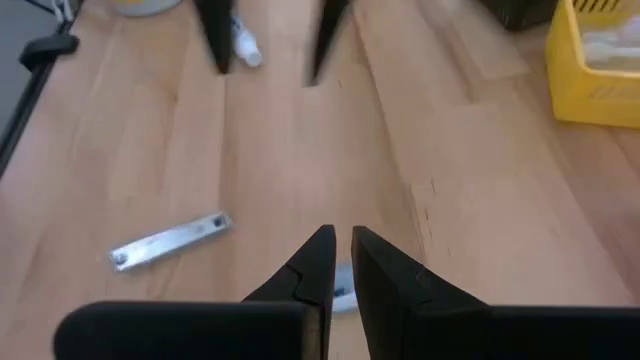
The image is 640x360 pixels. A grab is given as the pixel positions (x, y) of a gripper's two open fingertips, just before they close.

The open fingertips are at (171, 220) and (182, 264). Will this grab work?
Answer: Yes

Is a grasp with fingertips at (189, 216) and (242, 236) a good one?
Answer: No

